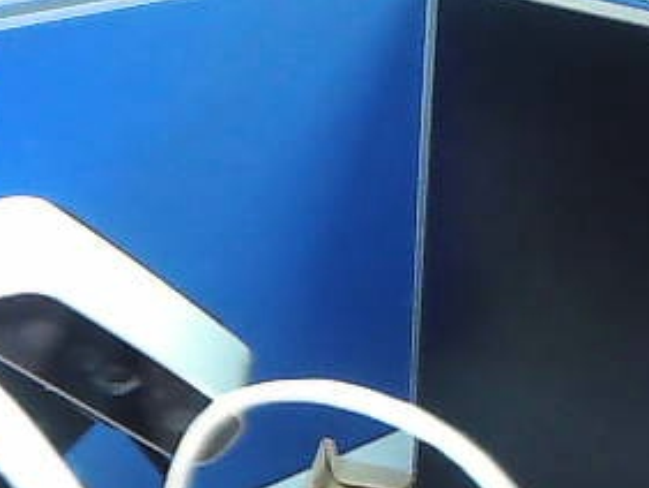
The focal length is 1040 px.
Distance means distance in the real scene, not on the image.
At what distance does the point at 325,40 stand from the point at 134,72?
152 millimetres

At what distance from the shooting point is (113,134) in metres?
0.704

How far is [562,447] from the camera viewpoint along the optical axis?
51.7 centimetres

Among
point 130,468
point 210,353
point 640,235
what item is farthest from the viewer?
point 130,468

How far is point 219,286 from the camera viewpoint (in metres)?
0.800

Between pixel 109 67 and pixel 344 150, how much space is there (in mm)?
210

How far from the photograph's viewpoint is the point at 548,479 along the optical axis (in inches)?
20.93

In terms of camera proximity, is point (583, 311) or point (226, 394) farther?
point (583, 311)

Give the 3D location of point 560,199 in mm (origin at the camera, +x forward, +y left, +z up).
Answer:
(470, -104, 20)

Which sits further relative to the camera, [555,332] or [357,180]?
[357,180]

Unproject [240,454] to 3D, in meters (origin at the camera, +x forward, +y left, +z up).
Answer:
(0.877, 0.071, -0.179)

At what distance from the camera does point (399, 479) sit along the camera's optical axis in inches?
35.75

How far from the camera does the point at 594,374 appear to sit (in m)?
0.486

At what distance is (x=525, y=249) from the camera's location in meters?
0.495

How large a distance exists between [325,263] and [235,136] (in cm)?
14.8

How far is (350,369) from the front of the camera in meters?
0.916

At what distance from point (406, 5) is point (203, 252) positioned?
0.788 ft

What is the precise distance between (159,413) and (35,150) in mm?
489

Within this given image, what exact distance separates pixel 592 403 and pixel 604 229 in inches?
3.49

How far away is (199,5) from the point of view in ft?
2.316

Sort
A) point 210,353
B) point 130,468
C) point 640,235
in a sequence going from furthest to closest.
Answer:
point 130,468 > point 640,235 > point 210,353

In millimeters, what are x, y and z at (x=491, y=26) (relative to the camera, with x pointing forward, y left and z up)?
(471, -73, 96)
